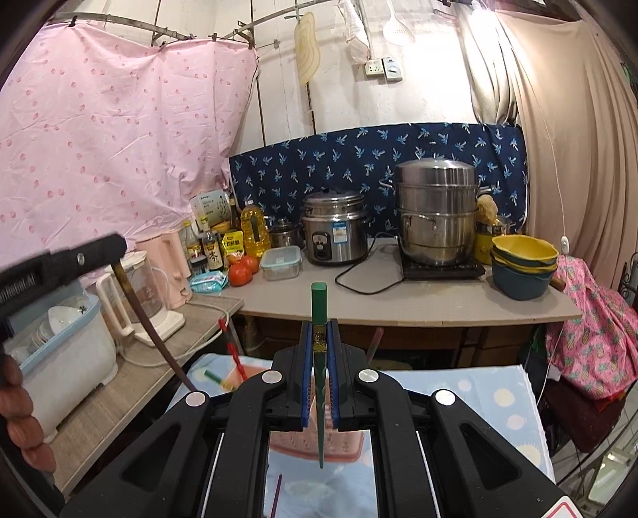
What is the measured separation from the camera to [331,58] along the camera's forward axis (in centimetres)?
90.0

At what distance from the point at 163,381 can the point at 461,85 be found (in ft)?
5.066

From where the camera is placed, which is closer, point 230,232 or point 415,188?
point 415,188

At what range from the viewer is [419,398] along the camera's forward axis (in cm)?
6.9

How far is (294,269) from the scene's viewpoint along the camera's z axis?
86.2 cm

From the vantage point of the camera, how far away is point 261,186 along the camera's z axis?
119.1 centimetres

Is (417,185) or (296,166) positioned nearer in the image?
(417,185)

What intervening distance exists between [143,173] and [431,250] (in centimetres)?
103.3

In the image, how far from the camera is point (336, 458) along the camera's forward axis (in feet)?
0.961

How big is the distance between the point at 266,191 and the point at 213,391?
3.263 feet

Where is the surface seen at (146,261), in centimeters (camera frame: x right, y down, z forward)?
(-45.6, -1.6, 53.0)

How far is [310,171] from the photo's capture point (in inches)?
42.48

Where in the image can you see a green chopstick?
(319, 315)

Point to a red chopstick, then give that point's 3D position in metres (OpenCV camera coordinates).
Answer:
[233,351], at (-0.128, 0.123, 0.335)

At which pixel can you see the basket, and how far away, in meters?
(345,444), 0.274 meters

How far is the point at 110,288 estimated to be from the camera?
0.452m

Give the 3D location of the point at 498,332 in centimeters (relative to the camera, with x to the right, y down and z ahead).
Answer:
(56.8, 20.5, 62.1)

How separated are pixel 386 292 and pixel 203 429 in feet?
2.267

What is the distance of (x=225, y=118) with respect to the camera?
39.30 inches

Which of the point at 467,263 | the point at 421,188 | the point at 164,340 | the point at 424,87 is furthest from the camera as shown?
the point at 424,87
